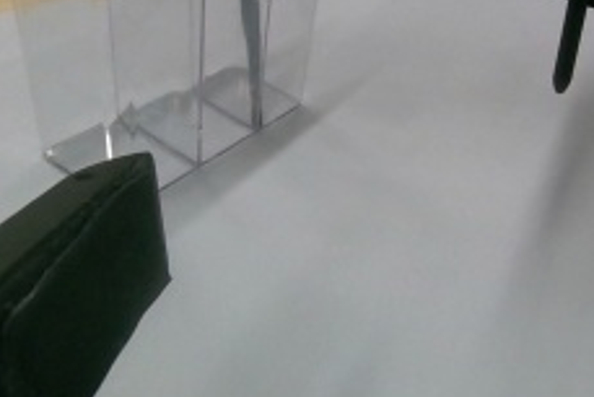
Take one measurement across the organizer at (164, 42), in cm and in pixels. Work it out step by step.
Physical size ≈ 12.8 cm
Edge pixels: (27, 66), (310, 29)
Apparent size = √((310 - 27)² + (66 - 29)²) = 285 px
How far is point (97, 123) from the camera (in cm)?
22.1
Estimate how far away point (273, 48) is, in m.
0.276
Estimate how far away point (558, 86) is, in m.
0.223
